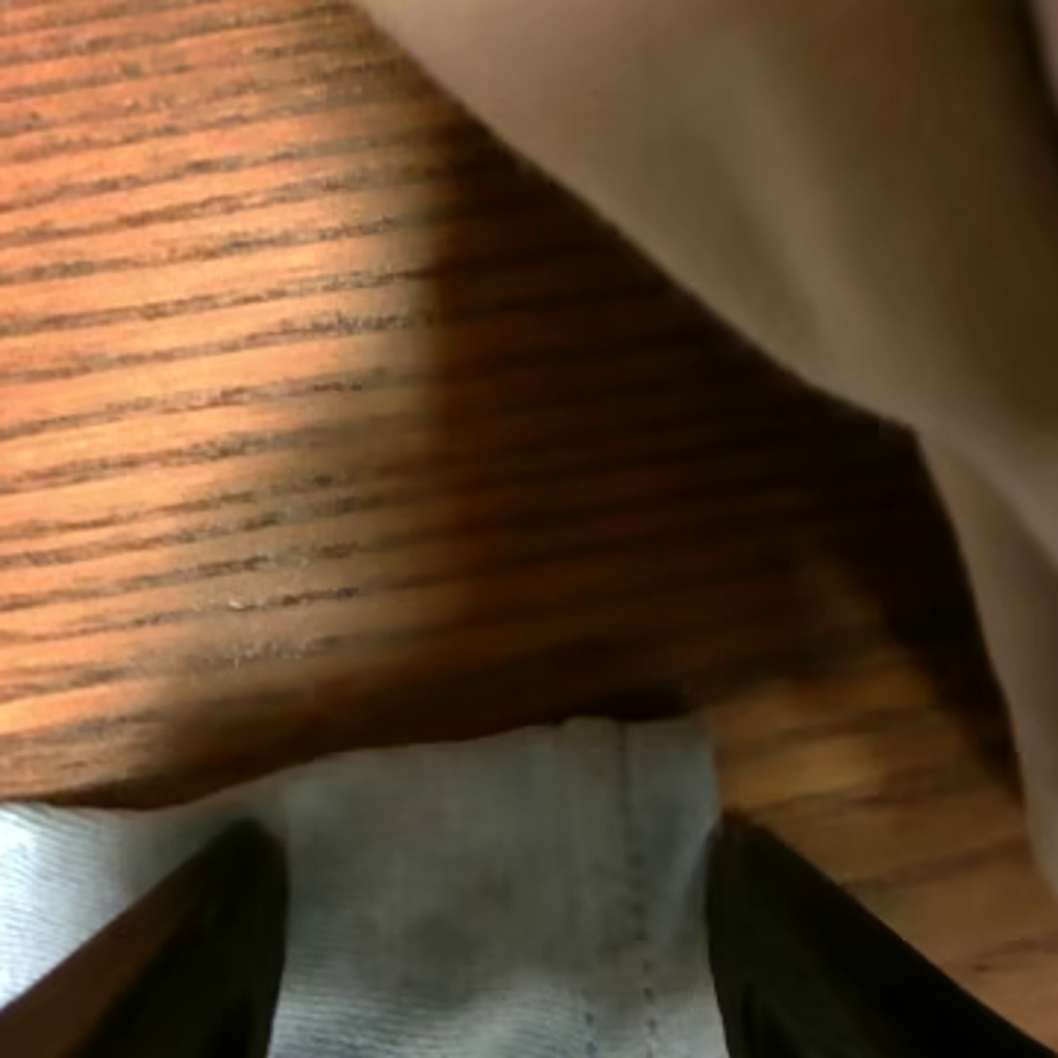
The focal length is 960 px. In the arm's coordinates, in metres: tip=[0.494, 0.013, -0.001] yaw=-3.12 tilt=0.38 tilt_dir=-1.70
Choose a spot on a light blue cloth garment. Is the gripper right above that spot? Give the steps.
Light blue cloth garment: pixel (498, 853)
Spot straight below the gripper: (491, 870)
Error right in the image ≈ 0.001 m
Error up in the image ≈ 0.002 m
Image right, in the arm's axes = (cos(yaw), sin(yaw)) = (cos(-3.12), sin(-3.12)) = (-1.000, -0.022)
Image up, in the arm's axes = (-sin(yaw), cos(yaw)) = (0.022, -1.000)
Move = error right * image right + error up * image up = 0.001 * (-1.000, -0.022) + 0.002 * (0.022, -1.000) = (-0.001, -0.002) m
Target = tip + move = (0.494, 0.013) + (-0.001, -0.002) = (0.493, 0.011) m
Length of the move = sqrt((-0.001)^2 + (-0.002)^2) = 0.002 m
Lined up (within 0.02 m)? 0.002 < 0.02, so yes
